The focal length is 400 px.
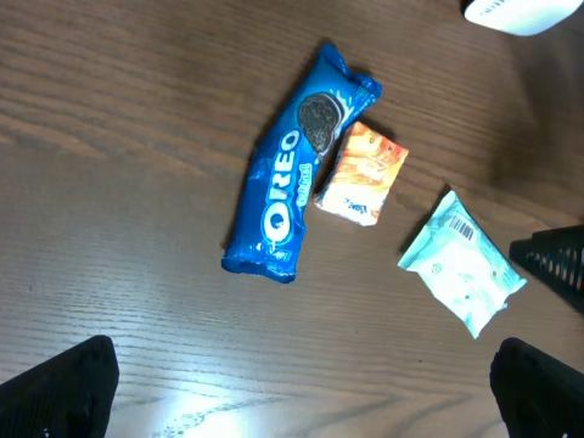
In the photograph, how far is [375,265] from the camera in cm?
36.1

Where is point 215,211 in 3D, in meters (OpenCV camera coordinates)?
(-0.061, -0.006, 0.320)

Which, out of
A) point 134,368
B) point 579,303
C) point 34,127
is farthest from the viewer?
point 134,368

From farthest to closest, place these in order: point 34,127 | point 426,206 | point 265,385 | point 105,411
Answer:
point 426,206
point 265,385
point 34,127
point 105,411

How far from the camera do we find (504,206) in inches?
15.41

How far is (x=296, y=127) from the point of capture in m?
0.30

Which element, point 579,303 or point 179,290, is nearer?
point 579,303

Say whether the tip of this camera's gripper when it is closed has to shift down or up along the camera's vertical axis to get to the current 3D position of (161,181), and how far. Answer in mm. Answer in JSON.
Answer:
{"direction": "up", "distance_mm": 63}

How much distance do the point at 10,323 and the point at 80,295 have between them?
5.0 cm

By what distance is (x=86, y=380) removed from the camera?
0.08 meters

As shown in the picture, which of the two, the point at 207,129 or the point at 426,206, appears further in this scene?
the point at 426,206

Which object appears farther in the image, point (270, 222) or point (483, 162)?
point (483, 162)

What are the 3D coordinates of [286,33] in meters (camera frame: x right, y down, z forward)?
(-0.004, -0.152, 0.322)

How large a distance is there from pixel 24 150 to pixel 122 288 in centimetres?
12.1

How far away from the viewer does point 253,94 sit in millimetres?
320

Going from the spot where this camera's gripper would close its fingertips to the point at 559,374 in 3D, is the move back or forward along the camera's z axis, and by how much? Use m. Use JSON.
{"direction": "back", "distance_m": 0.023}

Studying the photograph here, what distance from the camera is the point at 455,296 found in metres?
0.38

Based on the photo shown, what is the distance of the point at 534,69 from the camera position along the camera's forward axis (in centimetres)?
38.7

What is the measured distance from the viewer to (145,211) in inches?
12.08

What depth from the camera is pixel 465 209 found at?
38.0 cm

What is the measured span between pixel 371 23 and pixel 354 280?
0.23 meters

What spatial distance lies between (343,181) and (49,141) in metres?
0.22

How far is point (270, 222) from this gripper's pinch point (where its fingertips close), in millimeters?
209

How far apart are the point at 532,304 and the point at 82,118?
457 millimetres

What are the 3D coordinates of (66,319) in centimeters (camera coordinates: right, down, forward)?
(-16.9, 7.5, 29.9)

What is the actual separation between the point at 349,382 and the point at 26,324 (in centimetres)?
26.9

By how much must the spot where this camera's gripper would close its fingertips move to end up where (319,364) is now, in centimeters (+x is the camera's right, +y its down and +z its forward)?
(2.3, 9.7, 25.9)
